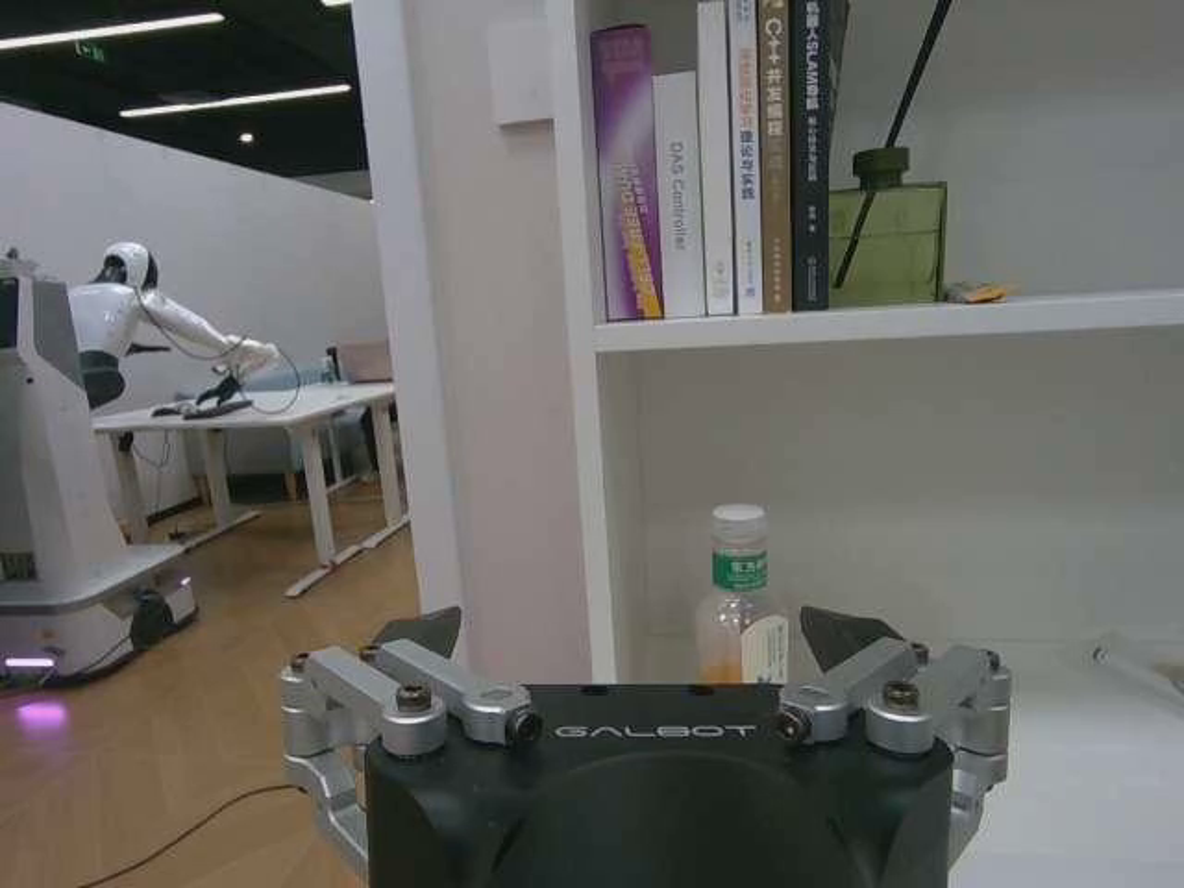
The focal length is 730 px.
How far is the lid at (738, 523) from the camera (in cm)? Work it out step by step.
Actual size ≈ 3.9 cm
Opposite edges: (713, 523), (766, 523)
Apparent size = 766 - 713 = 53 px
Depth = focal length · actual size / apparent size = 730 · 3.9 / 53 = 53.7 cm
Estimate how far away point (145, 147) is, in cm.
398.9
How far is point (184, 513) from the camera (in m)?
4.153
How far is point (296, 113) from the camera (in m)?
5.918
